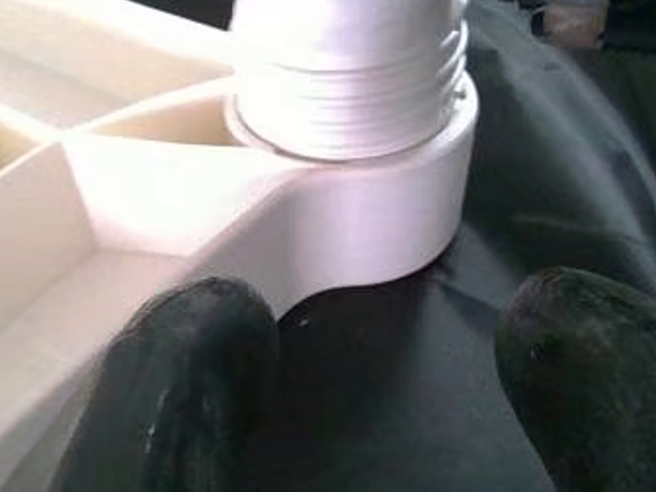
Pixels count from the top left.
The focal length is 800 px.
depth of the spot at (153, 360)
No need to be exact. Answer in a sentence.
Along the camera's viewing axis, the spot at (153, 360) is 7 centimetres out.
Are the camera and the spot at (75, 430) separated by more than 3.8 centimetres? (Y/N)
Y
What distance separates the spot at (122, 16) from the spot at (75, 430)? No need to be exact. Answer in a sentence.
The straight-line distance between the spot at (122, 16) and the spot at (75, 430) is 12 centimetres.
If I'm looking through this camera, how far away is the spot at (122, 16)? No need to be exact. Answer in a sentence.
From the viewpoint of this photo, the spot at (122, 16) is 17 centimetres away.
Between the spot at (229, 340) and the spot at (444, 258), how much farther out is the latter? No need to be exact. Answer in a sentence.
The spot at (444, 258) sits deeper in the scene than the spot at (229, 340), by 8 centimetres.
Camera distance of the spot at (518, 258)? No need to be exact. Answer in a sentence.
The spot at (518, 258) has a depth from the camera of 16 centimetres.
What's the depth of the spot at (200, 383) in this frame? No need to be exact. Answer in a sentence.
From where the picture was taken, the spot at (200, 383) is about 7 centimetres away.
